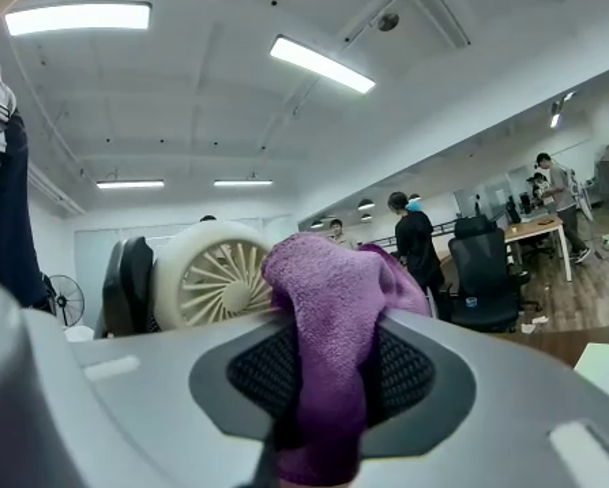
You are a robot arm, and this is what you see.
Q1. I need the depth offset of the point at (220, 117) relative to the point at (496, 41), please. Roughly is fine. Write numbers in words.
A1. Two hundred seven centimetres

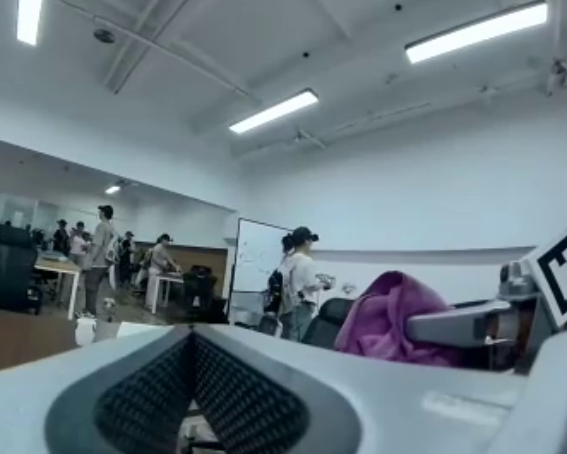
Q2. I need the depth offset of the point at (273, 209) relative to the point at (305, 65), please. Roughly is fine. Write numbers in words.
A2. One hundred seventy-two centimetres

